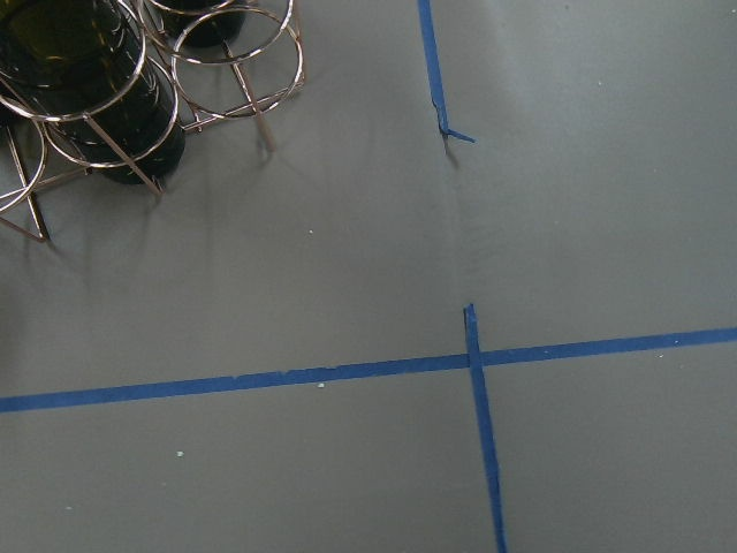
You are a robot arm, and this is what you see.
Q1. What's the depth of pixel <679, 501> in this frame?
(a) 21.2 cm
(b) 12.5 cm
(c) 7.4 cm
(d) 36.0 cm
A1. (d) 36.0 cm

Q2. Range to pixel <553, 89>?
(a) 42.9 cm
(b) 14.7 cm
(c) 30.0 cm
(d) 21.0 cm
A2. (a) 42.9 cm

Q3. How far is pixel <583, 278> from me, looking through this camera?
(a) 161.0 cm
(b) 39.3 cm
(c) 79.6 cm
(d) 19.4 cm
A3. (b) 39.3 cm

